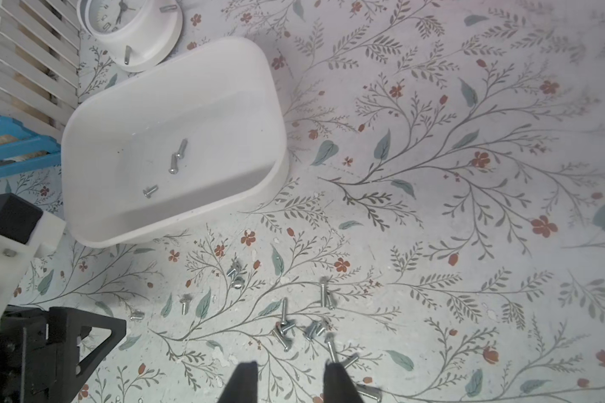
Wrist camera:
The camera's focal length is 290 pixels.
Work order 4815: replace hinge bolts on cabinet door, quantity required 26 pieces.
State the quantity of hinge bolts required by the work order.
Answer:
The work order requires 26 pieces.
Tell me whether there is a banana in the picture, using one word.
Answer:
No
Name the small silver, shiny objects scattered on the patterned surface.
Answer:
They are metal screws or bolts.
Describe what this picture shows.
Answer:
A white plastic tub with a few metal screws in it sits on a floral-patterned surface, with more screws scattered nearby and dark gripper parts at the edges of the view.
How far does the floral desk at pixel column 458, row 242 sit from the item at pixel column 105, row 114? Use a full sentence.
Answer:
Measured point to point, the item at pixel column 105, row 114 and the floral desk at pixel column 458, row 242 are 40.0 centimetres apart.
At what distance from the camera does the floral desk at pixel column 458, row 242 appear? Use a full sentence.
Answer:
From the viewpoint of this photo, the floral desk at pixel column 458, row 242 is 26.9 centimetres away.
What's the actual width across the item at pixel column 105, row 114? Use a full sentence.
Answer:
Measured across, the item at pixel column 105, row 114 comes to 17.1 centimetres.
